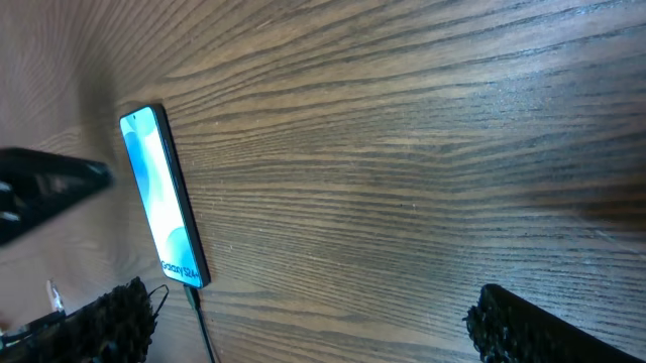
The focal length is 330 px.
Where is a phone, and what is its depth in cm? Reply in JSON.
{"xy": [144, 124], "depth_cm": 26.3}
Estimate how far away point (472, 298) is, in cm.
13.8
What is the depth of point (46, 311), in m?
0.750
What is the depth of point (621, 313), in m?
0.107
